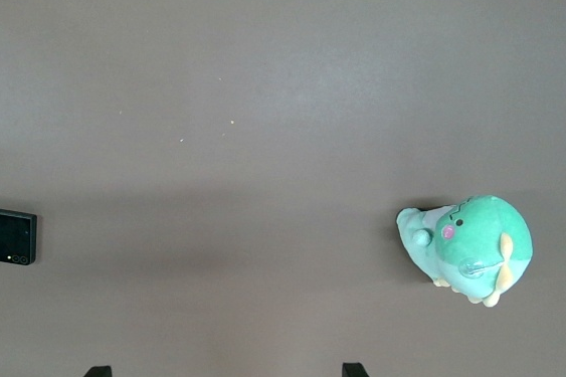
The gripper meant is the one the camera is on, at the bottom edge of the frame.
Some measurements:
delta to the mint-green plush toy (gripper frame) (inches) ... 10 right / 0 up / 11 forward
